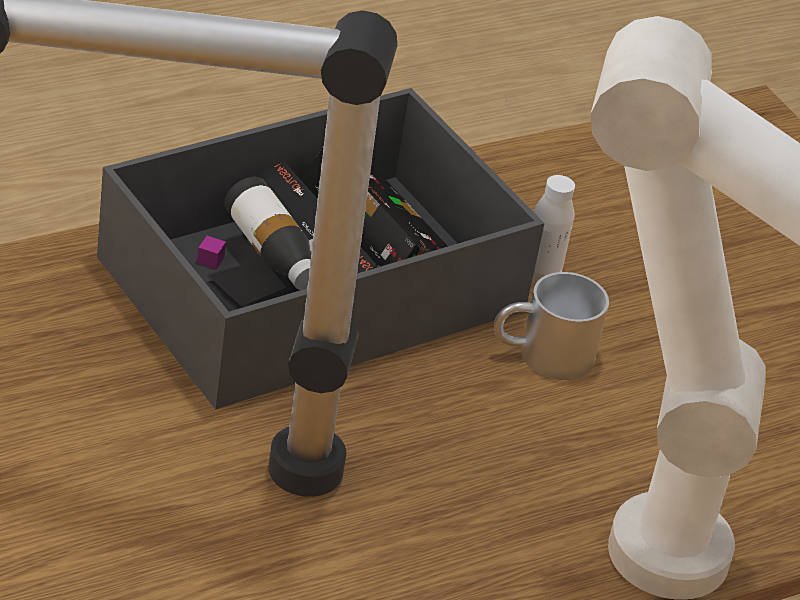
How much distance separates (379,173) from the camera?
103.29 inches

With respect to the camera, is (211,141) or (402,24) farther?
(402,24)

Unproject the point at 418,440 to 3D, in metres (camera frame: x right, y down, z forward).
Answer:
(0.018, 0.140, 2.395)

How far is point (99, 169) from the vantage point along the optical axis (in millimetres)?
3845

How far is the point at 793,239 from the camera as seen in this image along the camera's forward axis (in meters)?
1.983

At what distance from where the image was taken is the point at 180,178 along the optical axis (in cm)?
253.3

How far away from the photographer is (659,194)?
2.017 metres

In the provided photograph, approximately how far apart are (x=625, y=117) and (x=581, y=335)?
53.2 centimetres

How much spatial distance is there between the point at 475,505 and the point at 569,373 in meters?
0.223

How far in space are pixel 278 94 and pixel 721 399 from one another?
2049 mm

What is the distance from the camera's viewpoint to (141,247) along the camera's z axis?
244.1 cm

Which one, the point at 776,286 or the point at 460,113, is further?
the point at 460,113

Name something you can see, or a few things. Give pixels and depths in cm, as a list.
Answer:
- mug (559, 325): 245.0 cm
- block (211, 252): 254.1 cm

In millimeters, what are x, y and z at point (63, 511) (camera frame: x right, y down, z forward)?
(-316, 199, 2256)

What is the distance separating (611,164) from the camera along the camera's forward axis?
2.800 metres

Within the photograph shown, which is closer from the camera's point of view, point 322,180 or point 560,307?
point 322,180

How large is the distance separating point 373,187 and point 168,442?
39.2cm

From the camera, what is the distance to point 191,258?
2.562 metres
